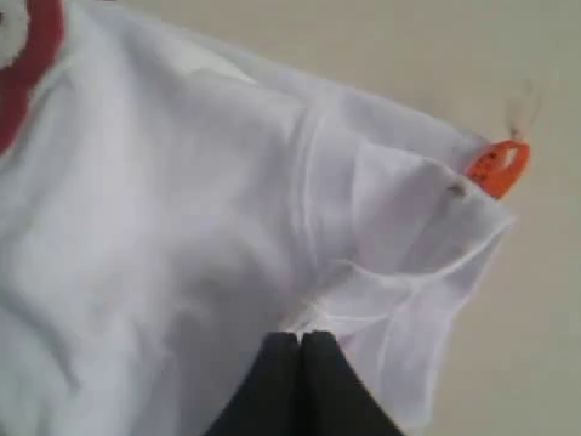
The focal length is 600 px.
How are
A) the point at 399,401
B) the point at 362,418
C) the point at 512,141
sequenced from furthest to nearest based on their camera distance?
the point at 512,141
the point at 399,401
the point at 362,418

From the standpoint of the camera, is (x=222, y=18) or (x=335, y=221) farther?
(x=222, y=18)

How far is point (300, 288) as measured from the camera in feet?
0.792

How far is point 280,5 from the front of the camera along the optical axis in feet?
0.949

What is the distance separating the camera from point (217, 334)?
0.782 feet

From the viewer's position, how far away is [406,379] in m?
0.235

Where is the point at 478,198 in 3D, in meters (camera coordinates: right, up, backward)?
(0.077, 0.008, -0.244)

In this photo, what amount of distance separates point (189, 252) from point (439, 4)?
16.9cm

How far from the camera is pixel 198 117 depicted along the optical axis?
0.252 m

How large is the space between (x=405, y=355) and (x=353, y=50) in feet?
0.464

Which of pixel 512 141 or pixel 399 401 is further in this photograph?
pixel 512 141

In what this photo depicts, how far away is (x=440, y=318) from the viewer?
0.241 metres

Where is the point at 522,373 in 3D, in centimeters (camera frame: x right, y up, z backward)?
(9.2, -6.1, -23.8)

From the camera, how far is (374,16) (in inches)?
11.33

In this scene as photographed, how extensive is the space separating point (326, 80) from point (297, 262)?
8.3cm

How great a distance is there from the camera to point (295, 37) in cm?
28.4

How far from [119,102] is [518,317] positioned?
18.7 cm

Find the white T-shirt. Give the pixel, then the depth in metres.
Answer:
[176, 235], 0.249 metres
